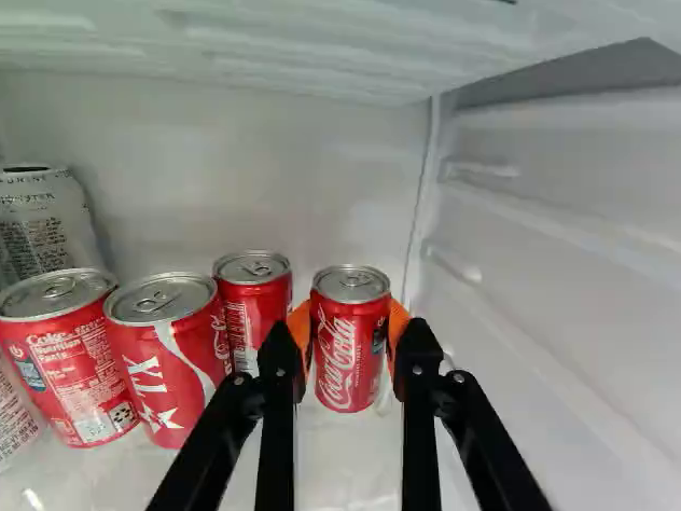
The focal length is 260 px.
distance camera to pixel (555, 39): 7.9cm.
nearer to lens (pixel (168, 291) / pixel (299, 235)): Pixel (168, 291).
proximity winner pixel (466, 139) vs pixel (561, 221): Pixel (561, 221).
